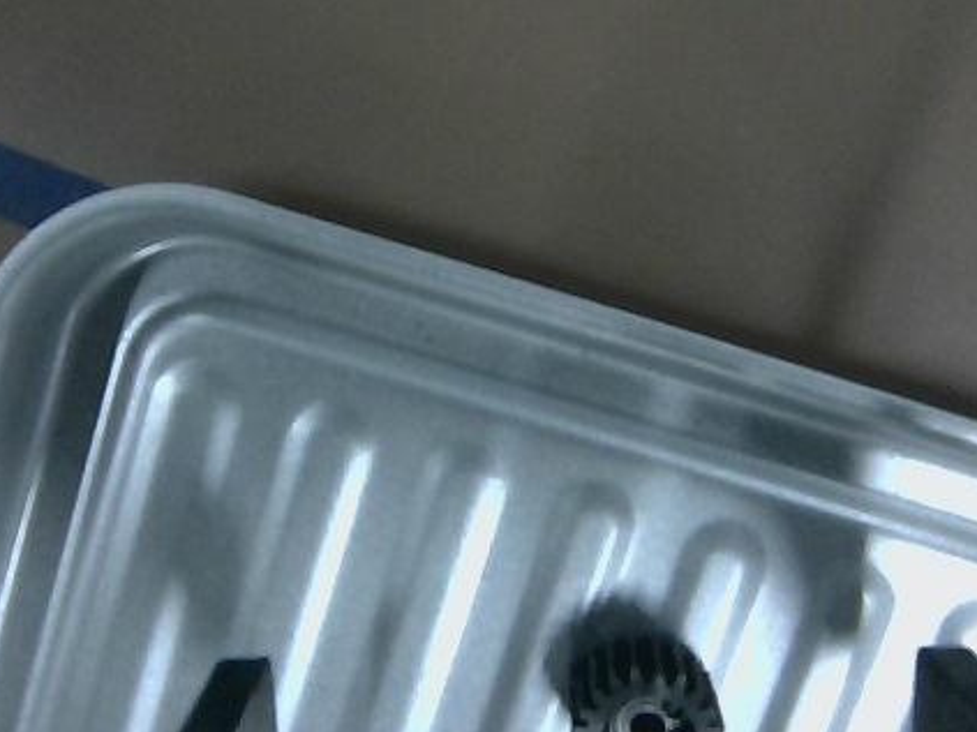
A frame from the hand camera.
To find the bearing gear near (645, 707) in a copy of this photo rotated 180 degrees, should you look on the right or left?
Left.

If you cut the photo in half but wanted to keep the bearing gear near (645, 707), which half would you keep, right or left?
Right.

